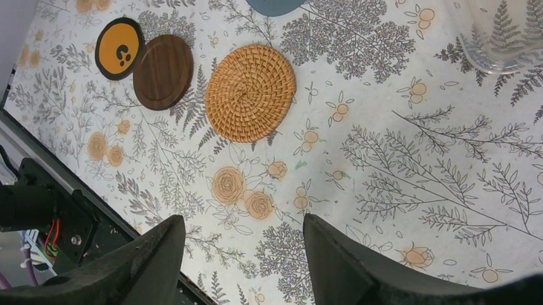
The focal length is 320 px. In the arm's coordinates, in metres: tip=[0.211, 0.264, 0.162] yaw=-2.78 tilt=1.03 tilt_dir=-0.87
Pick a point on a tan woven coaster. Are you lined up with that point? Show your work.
Tan woven coaster: at (252, 87)
Spot straight below the gripper: (329, 212)
Offset right in the image ≈ -0.072 m
Offset up in the image ≈ 0.123 m
Image right, in the arm's axes = (cos(yaw), sin(yaw)) = (cos(-2.78), sin(-2.78)) = (-0.935, -0.354)
Image up, in the arm's axes = (-sin(yaw), cos(yaw)) = (0.354, -0.935)
Move = offset right * image right + offset up * image up = -0.072 * (-0.935, -0.354) + 0.123 * (0.354, -0.935) = (0.111, -0.090) m
New position = tip + move = (0.211, 0.264) + (0.111, -0.090) = (0.322, 0.174) m
Length of the move = sqrt(0.111^2 + (-0.090)^2) = 0.143 m
Lined up (within 0.02 m)? 0.143 >= 0.02, so no
